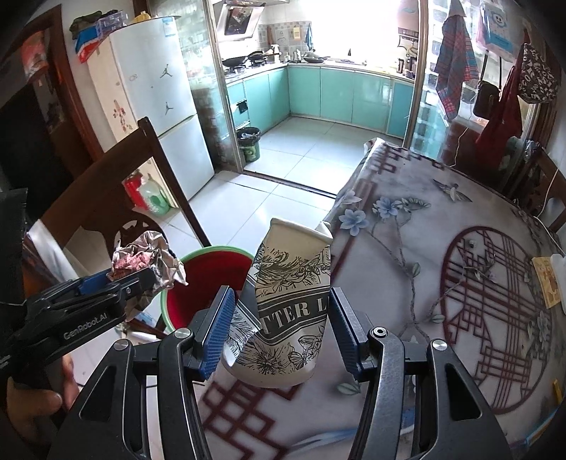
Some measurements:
From where this photo was taken, how far away is pixel <282, 340>? Report lengths in m. Digits only. 0.1
From where this photo was taken, how far away is pixel <202, 93>? Report lengths in m. Digits only. 1.4
From where this photo was taken, how far away is pixel <282, 370>? Report lengths in m. Digits only. 0.1
From where this photo was taken, how far away is pixel <145, 325>? Report lengths in m. Digits only. 0.5
